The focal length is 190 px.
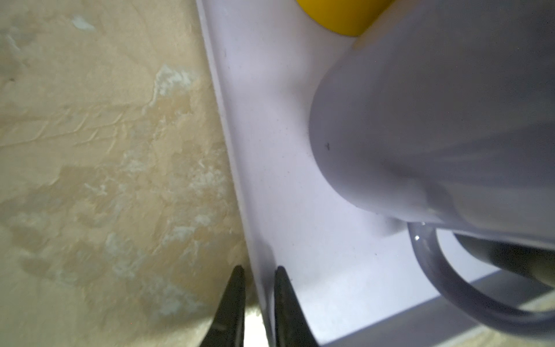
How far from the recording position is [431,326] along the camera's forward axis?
0.104m

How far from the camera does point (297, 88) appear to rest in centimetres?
10.5

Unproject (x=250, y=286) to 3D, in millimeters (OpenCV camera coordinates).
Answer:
(-8, 57, 100)

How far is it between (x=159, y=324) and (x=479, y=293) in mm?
139

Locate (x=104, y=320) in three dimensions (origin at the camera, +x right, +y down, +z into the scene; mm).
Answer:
(-75, 66, 90)

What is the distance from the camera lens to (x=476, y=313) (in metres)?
0.074

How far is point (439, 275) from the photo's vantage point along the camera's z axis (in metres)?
0.087

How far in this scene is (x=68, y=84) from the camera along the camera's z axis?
91 millimetres

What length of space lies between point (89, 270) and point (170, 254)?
0.035 meters

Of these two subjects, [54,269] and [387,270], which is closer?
[54,269]

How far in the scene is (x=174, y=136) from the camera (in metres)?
0.097

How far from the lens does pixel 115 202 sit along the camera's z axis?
0.303 feet

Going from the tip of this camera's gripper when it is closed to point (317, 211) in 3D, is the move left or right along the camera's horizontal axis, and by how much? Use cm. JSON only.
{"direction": "right", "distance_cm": 2.8}

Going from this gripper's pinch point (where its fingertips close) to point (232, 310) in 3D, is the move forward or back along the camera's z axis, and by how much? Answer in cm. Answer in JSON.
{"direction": "back", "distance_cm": 2.7}

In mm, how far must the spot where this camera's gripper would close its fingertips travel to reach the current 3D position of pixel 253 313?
21

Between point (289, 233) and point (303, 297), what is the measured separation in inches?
1.26

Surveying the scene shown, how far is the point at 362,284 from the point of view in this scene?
10.6cm

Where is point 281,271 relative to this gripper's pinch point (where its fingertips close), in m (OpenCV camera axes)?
(0.008, -0.008, -0.008)

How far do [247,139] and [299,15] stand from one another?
7.1 cm

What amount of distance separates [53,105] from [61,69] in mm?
16

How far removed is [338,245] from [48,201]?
5.56 inches

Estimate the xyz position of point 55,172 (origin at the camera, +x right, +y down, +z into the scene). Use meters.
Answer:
(-0.097, 0.002, 0.089)

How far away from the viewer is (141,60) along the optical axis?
9.7 cm
